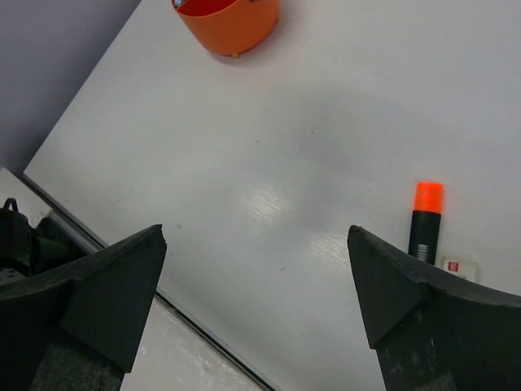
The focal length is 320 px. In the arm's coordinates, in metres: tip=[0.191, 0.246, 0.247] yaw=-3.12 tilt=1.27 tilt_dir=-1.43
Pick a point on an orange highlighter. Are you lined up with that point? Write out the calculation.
Orange highlighter: pixel (426, 221)
Where the gripper would land if lowered vertically: (341, 283)
Gap right in the image ≈ 0.093 m
Gap up in the image ≈ 0.056 m
Image right, in the arm's axes = (cos(yaw), sin(yaw)) = (cos(-3.12), sin(-3.12)) = (-1.000, -0.022)
Image up, in the arm's axes = (-sin(yaw), cos(yaw)) = (0.022, -1.000)
Move = gap right × image right + gap up × image up = 0.093 × (-1.000, -0.022) + 0.056 × (0.022, -1.000) = (-0.092, -0.058) m
New position = tip + move = (0.191, 0.246) + (-0.092, -0.058) = (0.099, 0.188) m
Distance to move = √((-0.092)² + (-0.058)²) = 0.109 m
Lined up (within 0.02 m)? 0.109 ≥ 0.02, so no
